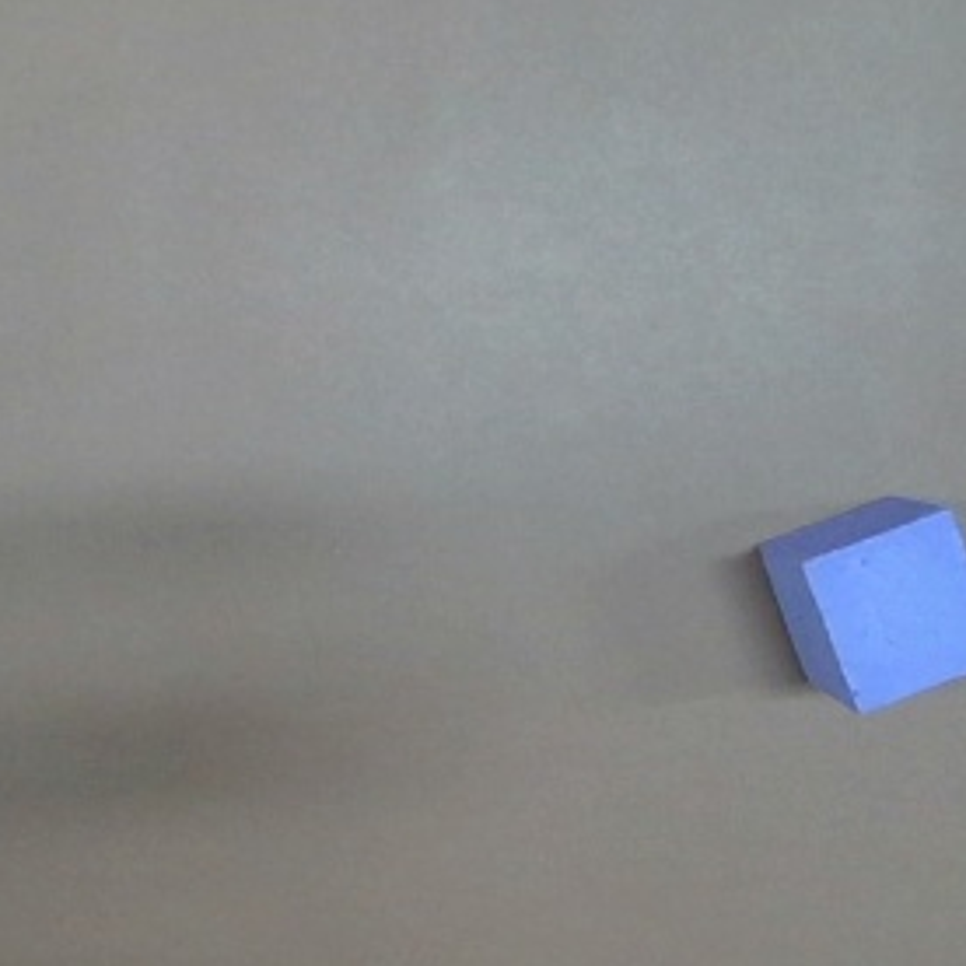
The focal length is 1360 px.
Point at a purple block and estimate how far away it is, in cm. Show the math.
Location: (883, 607)
Endpoints: (849, 513), (917, 694)
Size in pixels = sqrt((917 - 849)^2 + (694 - 513)^2) = 193 px
Actual size: about 7.1 cm
Depth = focal length * actual size / size in pixels = 1360 * 7.1 / 193 = 50.0 cm
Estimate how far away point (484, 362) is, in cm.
54.3
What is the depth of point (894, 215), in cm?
53.5
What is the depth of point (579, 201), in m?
0.54
